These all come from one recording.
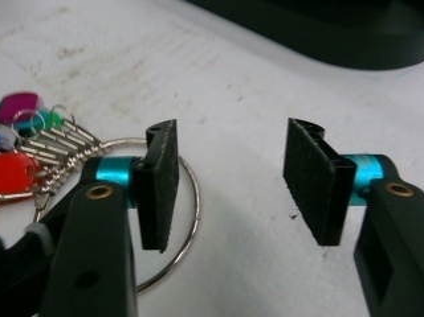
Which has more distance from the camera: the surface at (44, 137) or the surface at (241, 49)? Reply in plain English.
I think the surface at (241, 49).
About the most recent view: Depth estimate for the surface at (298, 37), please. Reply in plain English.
I'd estimate 0.214m.
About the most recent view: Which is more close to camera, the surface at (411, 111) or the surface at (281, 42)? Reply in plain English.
The surface at (411, 111) is the nearer one.
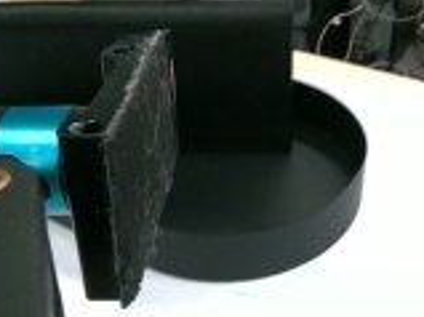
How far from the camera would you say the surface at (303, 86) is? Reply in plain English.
The surface at (303, 86) sits about 0.363m away.
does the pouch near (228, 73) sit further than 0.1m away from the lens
Yep
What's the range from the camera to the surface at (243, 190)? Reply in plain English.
It's roughly 0.330m from the lens.
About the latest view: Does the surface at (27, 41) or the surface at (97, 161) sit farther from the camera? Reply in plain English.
That's the surface at (27, 41).
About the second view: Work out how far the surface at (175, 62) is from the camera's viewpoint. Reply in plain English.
About 0.324m.
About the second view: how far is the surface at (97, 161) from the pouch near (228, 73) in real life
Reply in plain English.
I'd say 0.255m.
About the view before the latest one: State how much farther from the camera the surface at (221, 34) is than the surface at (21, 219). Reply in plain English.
Approximately 0.095m.
